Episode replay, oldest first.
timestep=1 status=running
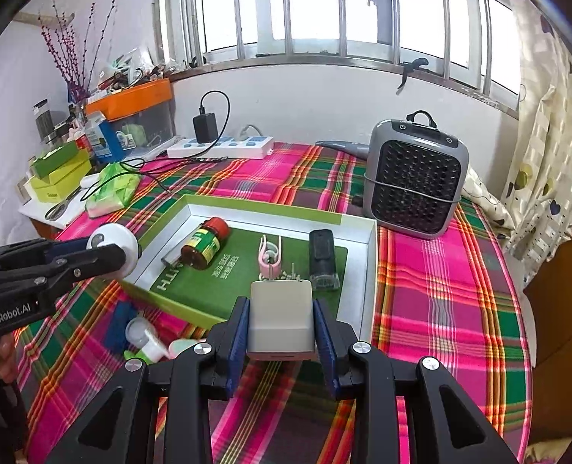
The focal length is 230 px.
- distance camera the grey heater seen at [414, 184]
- 8.7 inches
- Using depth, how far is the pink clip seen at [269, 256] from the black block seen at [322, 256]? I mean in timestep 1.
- 2.0 inches
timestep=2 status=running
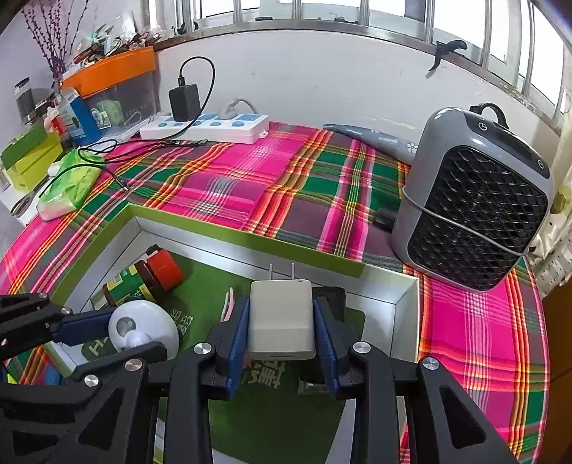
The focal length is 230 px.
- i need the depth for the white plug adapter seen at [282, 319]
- 4.1 inches
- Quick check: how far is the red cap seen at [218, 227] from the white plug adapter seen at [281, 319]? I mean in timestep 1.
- 6.3 inches
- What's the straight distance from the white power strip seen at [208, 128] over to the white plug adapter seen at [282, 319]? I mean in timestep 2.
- 13.0 inches
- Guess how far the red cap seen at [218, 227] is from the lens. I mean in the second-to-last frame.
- 9.5 inches
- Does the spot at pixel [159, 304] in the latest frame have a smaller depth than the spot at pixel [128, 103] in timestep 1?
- yes
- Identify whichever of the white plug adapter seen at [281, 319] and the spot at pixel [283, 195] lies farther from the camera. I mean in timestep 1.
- the spot at pixel [283, 195]
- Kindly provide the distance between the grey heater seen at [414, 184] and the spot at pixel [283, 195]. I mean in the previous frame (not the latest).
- 7.0 inches
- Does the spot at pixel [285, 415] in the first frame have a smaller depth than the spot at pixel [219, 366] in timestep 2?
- no
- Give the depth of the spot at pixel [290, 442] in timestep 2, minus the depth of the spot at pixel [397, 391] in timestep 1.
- 1.1 inches
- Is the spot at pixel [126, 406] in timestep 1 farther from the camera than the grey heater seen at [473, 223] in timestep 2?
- no
